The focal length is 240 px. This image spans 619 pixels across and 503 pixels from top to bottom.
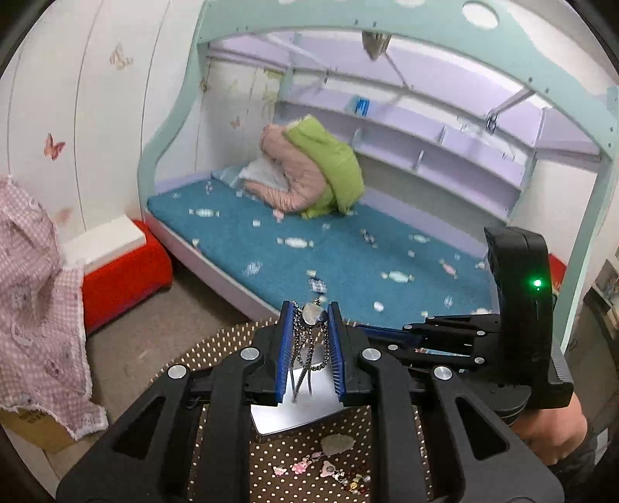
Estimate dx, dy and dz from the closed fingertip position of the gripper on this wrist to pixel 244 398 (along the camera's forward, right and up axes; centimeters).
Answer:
(-7.4, -1.9, -0.8)

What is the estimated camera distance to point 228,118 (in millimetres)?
1382

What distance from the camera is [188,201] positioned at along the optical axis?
120.1 centimetres

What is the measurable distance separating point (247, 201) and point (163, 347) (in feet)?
3.070

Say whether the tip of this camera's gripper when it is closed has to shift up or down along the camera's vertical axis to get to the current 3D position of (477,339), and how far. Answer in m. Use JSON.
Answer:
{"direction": "down", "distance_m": 0.030}

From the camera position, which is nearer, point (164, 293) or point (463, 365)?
point (463, 365)

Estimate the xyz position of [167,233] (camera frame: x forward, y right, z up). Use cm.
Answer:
(103.5, -71.2, 7.7)

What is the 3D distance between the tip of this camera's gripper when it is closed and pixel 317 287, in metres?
0.775

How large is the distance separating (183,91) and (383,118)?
1.282 meters

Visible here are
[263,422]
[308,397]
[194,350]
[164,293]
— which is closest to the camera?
[263,422]

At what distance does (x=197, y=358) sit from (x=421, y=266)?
3.849 feet

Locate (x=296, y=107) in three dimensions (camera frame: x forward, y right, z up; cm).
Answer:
(163.7, -10.5, 111.5)

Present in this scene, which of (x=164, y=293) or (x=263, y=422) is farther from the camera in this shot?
(x=164, y=293)

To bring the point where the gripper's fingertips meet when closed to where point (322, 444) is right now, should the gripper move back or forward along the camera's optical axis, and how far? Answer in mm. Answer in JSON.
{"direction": "forward", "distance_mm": 96}

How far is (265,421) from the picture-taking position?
0.631 feet

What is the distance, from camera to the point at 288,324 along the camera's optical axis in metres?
0.098

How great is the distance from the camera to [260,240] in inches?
42.13

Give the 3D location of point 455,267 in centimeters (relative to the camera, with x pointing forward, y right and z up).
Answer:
(125.3, 89.4, -11.2)

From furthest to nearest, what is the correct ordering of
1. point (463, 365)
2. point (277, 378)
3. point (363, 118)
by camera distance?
point (363, 118) > point (463, 365) > point (277, 378)

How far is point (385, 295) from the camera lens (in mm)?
937

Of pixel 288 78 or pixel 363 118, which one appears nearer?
pixel 363 118

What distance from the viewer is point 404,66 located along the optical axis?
1.148 metres

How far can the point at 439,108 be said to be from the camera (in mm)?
1195

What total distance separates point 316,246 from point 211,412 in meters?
1.086

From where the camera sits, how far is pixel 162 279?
1.099m

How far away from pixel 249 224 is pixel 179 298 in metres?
0.589

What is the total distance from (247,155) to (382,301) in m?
1.482
